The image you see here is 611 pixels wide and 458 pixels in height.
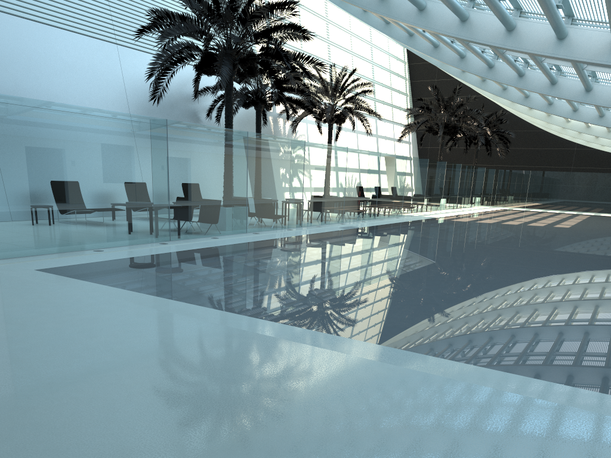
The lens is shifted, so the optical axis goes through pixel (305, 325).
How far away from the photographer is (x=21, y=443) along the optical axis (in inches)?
121

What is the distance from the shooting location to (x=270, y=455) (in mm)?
3045

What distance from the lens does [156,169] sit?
1130 centimetres

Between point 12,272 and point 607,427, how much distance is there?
26.3 feet

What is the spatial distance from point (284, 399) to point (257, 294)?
3.65m

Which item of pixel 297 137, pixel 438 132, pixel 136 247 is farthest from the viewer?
pixel 438 132

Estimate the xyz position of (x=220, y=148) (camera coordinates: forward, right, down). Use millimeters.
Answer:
(12874, -2104, -4397)

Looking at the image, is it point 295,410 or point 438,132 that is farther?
point 438,132

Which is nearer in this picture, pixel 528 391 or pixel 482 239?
pixel 528 391

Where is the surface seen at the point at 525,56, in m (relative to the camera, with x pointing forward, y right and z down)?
(12.67, 5.35, -6.55)

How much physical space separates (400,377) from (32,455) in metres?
2.74

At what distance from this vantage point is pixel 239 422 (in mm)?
3437

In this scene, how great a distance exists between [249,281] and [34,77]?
12201 millimetres

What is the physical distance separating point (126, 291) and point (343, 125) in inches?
1086

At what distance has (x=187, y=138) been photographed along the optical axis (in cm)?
1189

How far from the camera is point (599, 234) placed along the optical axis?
19.7 meters

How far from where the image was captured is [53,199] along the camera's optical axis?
9.44 m

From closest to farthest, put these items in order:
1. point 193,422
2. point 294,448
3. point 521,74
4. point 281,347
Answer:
point 294,448 < point 193,422 < point 281,347 < point 521,74

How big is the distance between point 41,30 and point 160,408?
16.9 metres

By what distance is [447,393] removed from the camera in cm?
406

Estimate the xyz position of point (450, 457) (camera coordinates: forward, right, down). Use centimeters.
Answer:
(312, 87, 79)

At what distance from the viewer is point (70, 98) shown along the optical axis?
16.4 metres

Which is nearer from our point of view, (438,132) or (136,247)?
(136,247)
